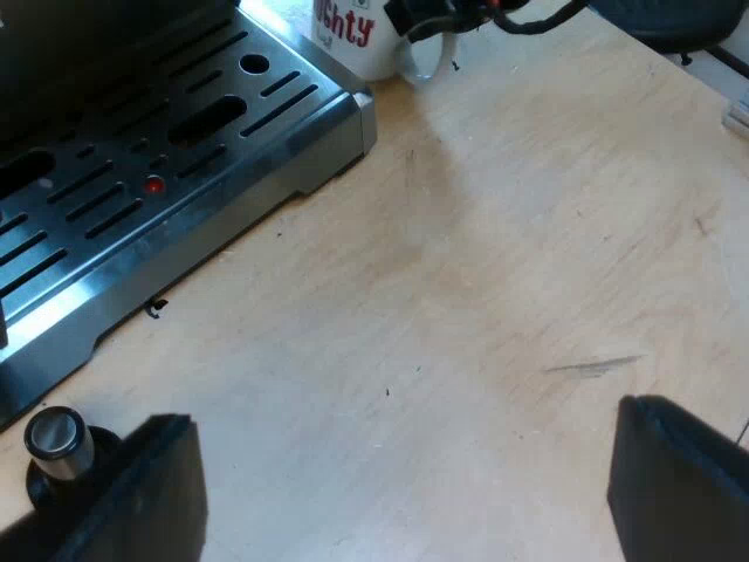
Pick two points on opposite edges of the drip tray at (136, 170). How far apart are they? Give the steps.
Actual span ~ 13.4 cm
Edges: (51, 84), (190, 268)
Span in the image = sqrt((190 - 51)**2 + (268 - 84)**2) = 231 px
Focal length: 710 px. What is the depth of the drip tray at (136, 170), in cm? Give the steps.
Distance from the camera = focal length * actual span / span in the image = 710 * 13.4 / 231 = 41.2 cm
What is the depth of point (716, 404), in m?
0.452
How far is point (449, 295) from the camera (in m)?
0.461
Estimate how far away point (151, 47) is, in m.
0.449
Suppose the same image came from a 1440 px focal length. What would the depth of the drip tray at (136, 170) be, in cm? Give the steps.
Distance from the camera = focal length * actual span / span in the image = 1440 * 13.4 / 231 = 83.5 cm
